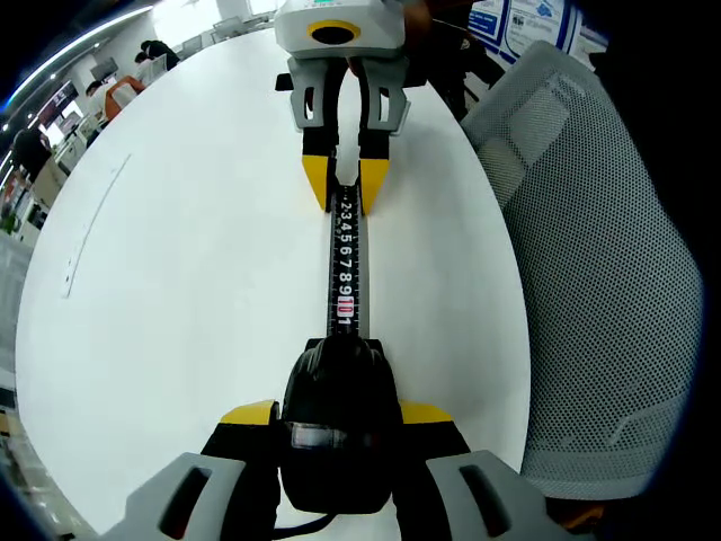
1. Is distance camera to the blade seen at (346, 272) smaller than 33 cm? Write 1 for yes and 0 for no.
1
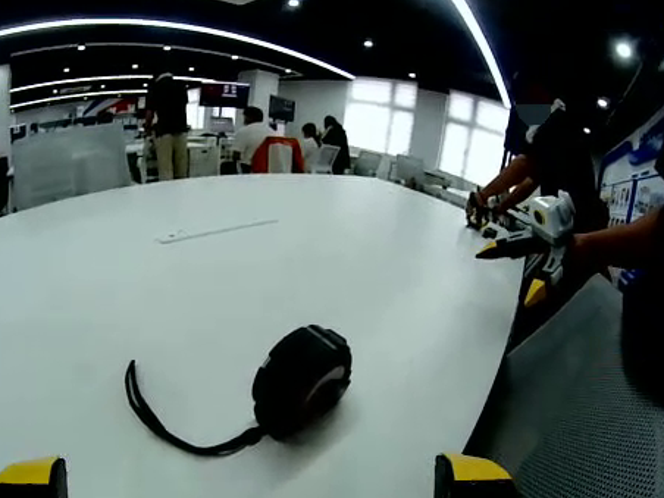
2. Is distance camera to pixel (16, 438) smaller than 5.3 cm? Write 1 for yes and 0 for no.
0
